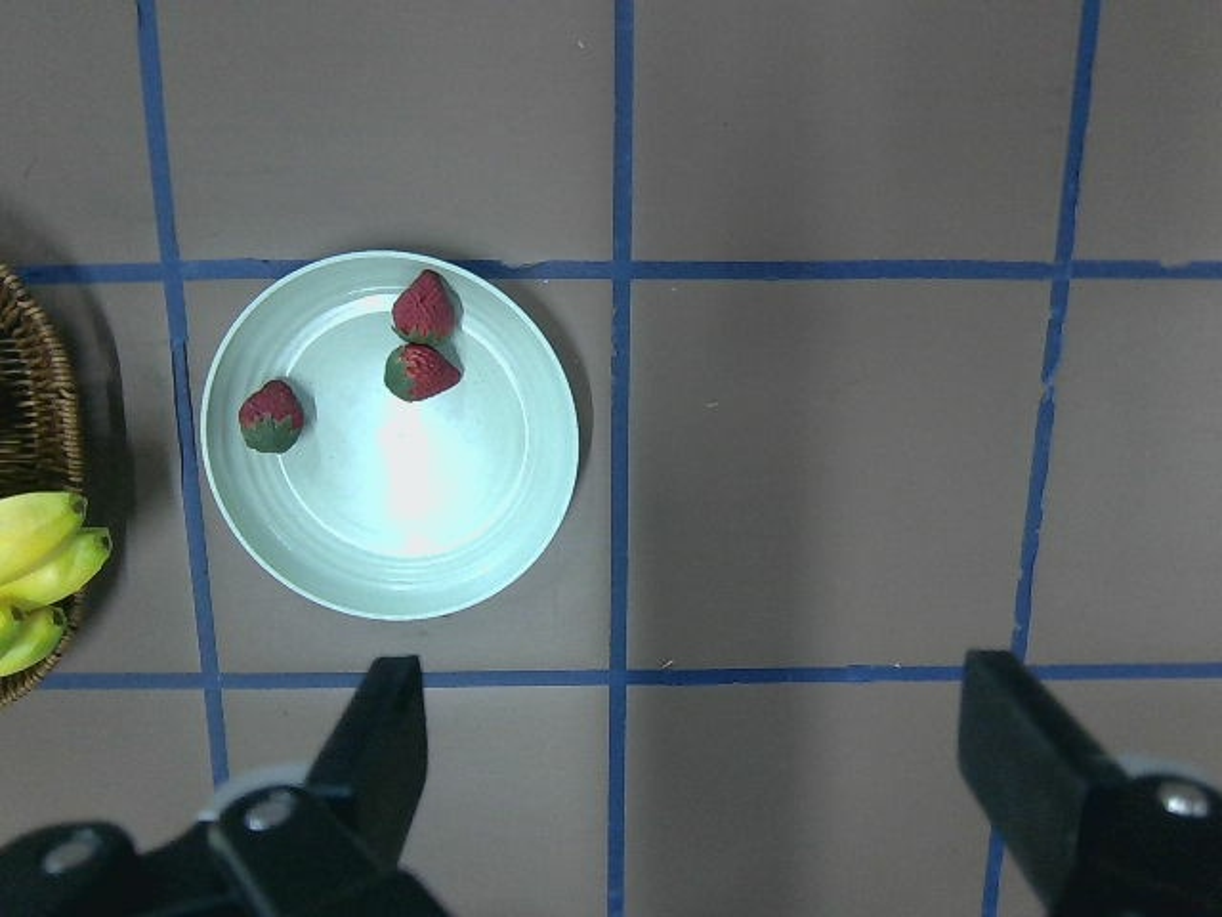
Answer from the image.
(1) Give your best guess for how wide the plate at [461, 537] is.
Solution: Approximately 19.6 cm.
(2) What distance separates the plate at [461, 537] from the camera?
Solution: Approximately 49.8 cm.
